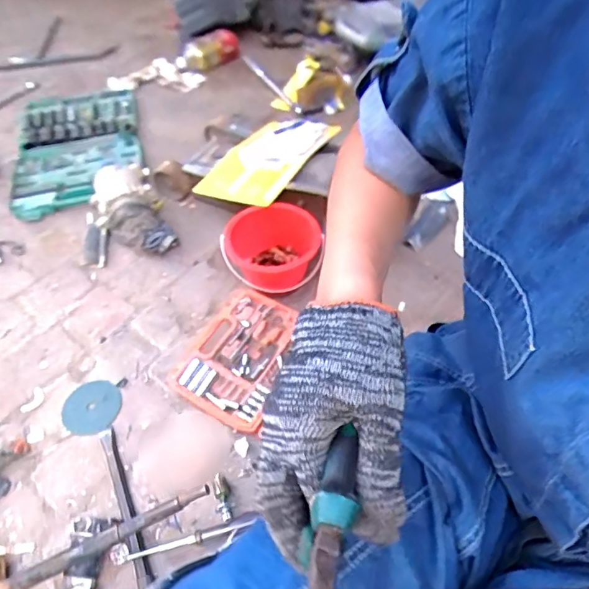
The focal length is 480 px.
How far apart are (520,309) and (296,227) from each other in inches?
28.73

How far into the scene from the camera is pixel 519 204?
0.269 m

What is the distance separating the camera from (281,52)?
158.4cm

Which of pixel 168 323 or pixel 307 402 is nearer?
pixel 307 402

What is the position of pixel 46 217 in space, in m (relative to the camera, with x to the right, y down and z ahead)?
(-0.566, -0.176, 1.097)

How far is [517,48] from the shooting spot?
22.8 centimetres

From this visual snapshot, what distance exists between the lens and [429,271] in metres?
1.037

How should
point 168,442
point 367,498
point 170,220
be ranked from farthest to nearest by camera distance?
point 170,220
point 168,442
point 367,498

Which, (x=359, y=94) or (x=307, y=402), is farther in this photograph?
(x=359, y=94)

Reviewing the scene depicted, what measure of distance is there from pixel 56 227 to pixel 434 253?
0.856m

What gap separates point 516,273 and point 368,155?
14.7 cm

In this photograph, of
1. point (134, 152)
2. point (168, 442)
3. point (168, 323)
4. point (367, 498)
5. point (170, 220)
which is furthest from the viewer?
point (134, 152)

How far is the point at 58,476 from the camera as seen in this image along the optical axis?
2.534 feet

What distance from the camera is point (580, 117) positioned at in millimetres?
210

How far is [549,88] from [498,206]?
70 millimetres

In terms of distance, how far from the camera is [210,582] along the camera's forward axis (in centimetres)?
29.4

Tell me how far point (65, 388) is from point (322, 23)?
1.416 m

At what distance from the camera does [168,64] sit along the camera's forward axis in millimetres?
1458

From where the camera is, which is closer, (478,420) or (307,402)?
(307,402)

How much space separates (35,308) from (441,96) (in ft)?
3.011

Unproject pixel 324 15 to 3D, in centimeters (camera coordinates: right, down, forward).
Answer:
(10.1, -95.8, 164.8)

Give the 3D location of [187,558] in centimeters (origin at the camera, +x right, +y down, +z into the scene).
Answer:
(-15.5, 38.5, 70.0)

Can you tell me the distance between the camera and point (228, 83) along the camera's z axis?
1.469m
